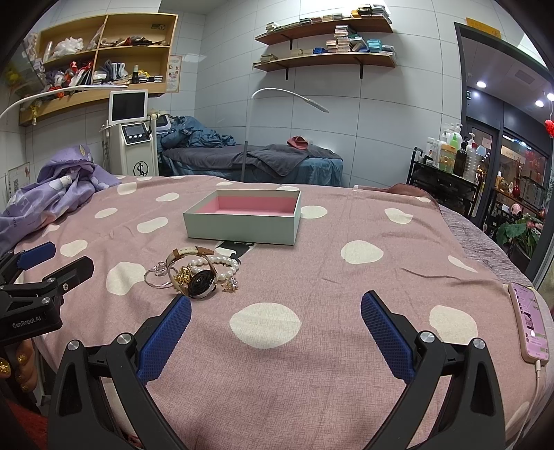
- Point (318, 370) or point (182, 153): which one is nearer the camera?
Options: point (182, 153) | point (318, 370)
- point (318, 370)
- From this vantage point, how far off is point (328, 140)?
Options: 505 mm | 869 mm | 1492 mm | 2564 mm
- 1492 mm
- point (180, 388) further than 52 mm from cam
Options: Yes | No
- Yes
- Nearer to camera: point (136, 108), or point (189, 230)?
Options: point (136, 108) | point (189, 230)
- point (189, 230)
